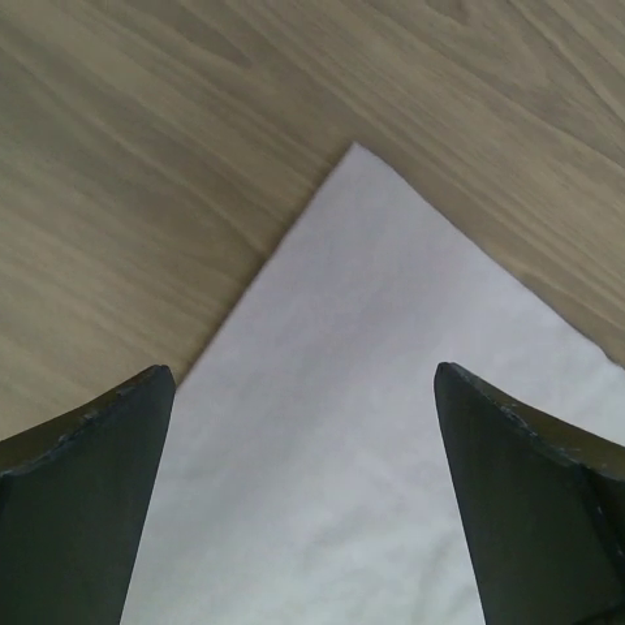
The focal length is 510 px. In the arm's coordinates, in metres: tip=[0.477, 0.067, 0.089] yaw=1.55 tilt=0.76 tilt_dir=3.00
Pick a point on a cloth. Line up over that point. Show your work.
Cloth: pixel (305, 507)
Where the gripper would land: (282, 329)
Gap right in the image: about 0.010 m
Gap up in the image: about -0.085 m
Image right, in the arm's axes = (cos(yaw), sin(yaw)) = (cos(1.55), sin(1.55)) = (0.021, 1.000)
Image up, in the arm's axes = (-sin(yaw), cos(yaw)) = (-1.000, 0.021)
Move = gap right * image right + gap up * image up = 0.010 * (0.021, 1.000) + (-0.085) * (-1.000, 0.021) = (0.085, 0.008) m
New position = tip + move = (0.477, 0.067) + (0.085, 0.008) = (0.562, 0.075) m
Distance to move = sqrt(0.085^2 + 0.008^2) = 0.085 m
Already lined up (within 0.02 m)? 0.085 >= 0.02, so no
